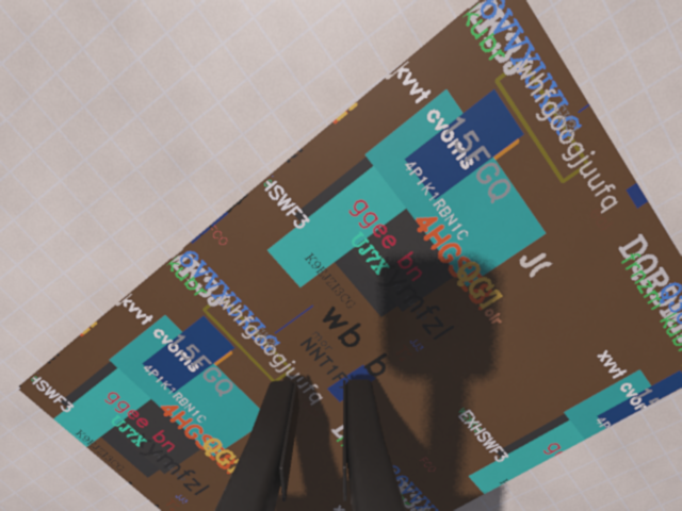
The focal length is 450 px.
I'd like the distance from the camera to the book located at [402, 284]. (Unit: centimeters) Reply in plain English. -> Estimated at 15.5 cm.
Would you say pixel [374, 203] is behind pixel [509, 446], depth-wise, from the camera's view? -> nope
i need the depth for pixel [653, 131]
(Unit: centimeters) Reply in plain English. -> Roughly 14.8 cm.
